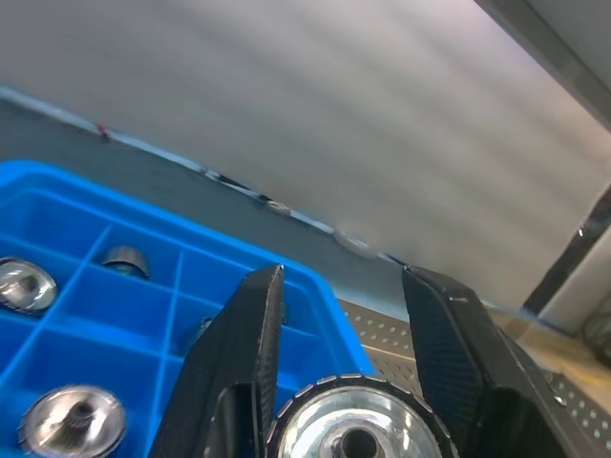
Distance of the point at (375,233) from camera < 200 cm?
Yes
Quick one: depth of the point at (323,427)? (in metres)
Roughly 0.071 m
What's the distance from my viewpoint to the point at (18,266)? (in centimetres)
Roughly 17.5 cm
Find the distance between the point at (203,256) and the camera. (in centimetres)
Roughly 26.9 cm
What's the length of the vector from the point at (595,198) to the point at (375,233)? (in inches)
Roughly 19.8 in
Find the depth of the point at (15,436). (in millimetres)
Roughly 134 mm
